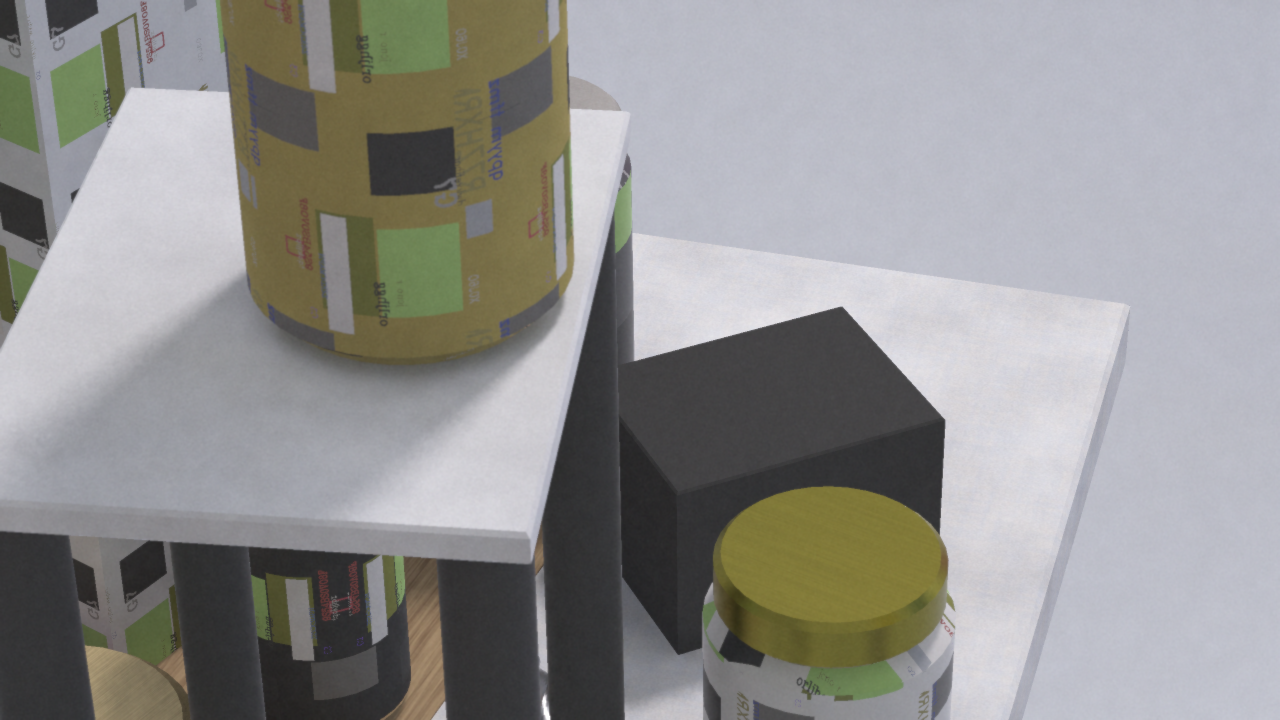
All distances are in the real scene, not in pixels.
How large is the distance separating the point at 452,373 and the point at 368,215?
0.143 ft

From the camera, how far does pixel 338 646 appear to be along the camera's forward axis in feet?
3.134

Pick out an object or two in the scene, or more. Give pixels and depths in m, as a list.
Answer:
- jar [828, 612]: 0.811 m

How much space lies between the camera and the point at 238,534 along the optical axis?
63.9cm

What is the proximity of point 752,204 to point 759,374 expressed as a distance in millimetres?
1905

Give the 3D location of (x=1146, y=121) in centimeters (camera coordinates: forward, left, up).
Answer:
(303.6, -47.6, 22.4)

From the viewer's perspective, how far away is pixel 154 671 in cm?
95.3

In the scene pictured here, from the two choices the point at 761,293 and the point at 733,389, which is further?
the point at 761,293

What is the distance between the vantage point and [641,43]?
3.172 meters

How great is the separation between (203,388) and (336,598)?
279 mm

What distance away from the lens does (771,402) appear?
3.323 feet

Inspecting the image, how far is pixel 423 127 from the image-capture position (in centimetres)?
64.0

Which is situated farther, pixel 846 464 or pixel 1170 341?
pixel 1170 341

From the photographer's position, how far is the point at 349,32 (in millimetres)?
628

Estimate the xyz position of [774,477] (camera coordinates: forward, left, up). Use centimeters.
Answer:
(98.8, -4.1, -3.6)

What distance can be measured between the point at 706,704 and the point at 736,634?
0.035 meters

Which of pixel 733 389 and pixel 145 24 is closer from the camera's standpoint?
pixel 145 24

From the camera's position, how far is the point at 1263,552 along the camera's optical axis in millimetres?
2496
